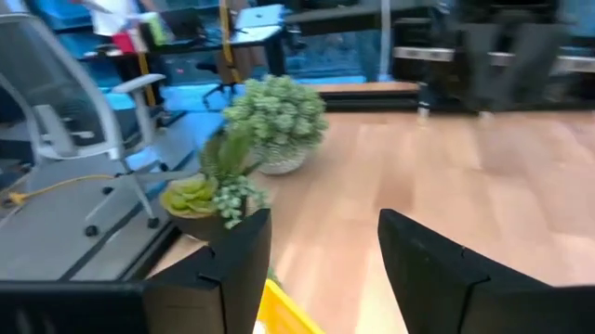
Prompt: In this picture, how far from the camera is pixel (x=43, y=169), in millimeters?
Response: 2517 mm

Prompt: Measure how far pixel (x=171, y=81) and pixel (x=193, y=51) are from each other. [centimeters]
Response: 187.5 cm

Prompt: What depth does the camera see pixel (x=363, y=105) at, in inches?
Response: 24.6 in

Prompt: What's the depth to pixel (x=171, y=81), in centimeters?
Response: 356.2 cm

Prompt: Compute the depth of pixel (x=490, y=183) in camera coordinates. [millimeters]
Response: 395 mm

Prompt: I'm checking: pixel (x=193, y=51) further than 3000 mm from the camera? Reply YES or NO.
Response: NO

